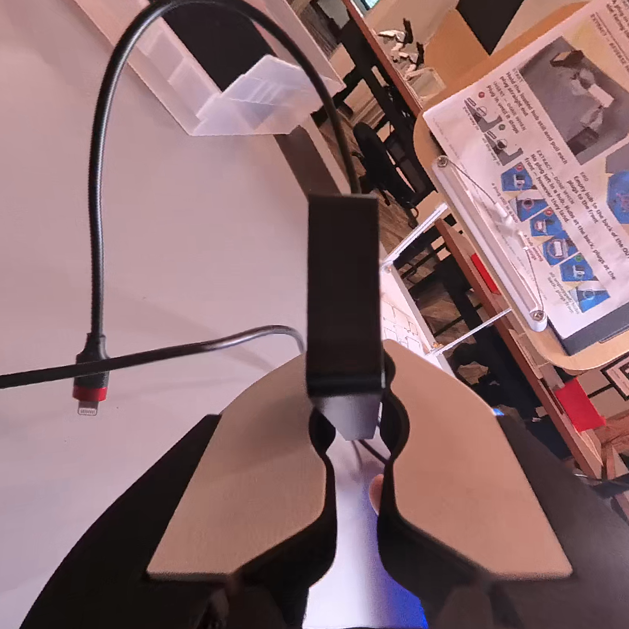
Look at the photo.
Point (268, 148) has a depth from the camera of 563 mm.
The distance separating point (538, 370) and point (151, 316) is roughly 1640 mm.
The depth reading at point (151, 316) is 258 mm.
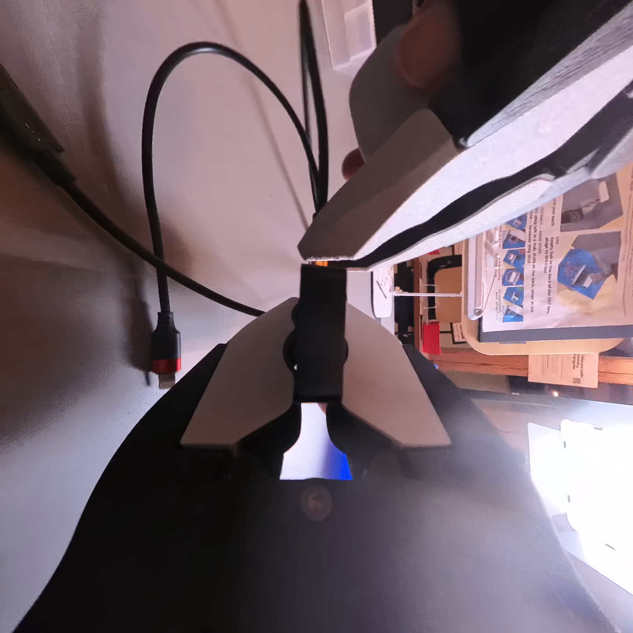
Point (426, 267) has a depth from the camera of 1990 mm.
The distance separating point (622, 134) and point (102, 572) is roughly 160 mm.
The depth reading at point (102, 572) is 41 mm.
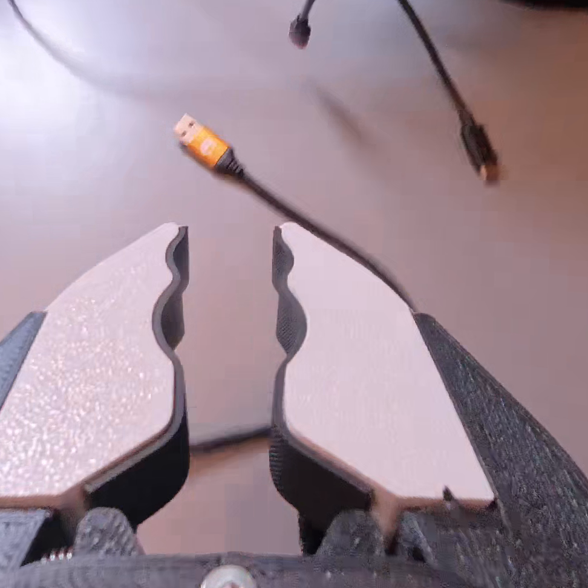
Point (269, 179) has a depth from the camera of 243 mm.
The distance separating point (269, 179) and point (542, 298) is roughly 138 mm.
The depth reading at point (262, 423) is 205 mm.
